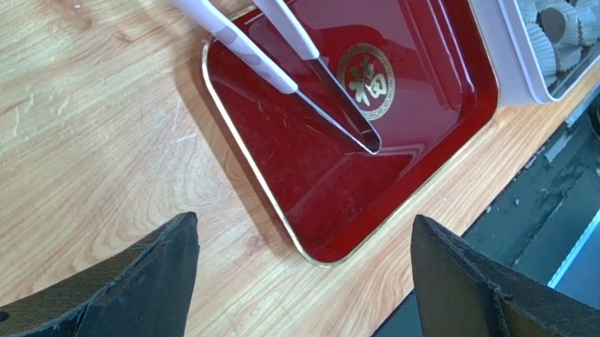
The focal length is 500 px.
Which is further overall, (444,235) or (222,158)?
(222,158)

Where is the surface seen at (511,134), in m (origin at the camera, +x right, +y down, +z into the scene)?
(0.199, -0.032, 0.467)

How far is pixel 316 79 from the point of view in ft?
1.10

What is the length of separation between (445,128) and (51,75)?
291 mm

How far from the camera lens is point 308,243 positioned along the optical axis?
1.089ft

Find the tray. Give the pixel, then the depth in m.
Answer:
[305, 227], 0.330 m

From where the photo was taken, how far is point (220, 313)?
29.9 cm

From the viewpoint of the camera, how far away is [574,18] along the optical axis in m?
0.47

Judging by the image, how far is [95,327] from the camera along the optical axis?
0.251 ft

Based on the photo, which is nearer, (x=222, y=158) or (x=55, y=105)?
(x=55, y=105)

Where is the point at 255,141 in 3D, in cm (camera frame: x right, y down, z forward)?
(-2.7, -1.6, 30.9)

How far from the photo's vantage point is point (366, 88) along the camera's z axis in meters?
0.36

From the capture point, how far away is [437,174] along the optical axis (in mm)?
408

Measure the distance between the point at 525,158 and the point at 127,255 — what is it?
1.477 ft

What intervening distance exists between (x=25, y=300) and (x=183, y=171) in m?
0.20

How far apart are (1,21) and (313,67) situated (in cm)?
17.6

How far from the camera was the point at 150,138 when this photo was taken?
0.902ft

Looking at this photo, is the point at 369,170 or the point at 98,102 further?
the point at 369,170
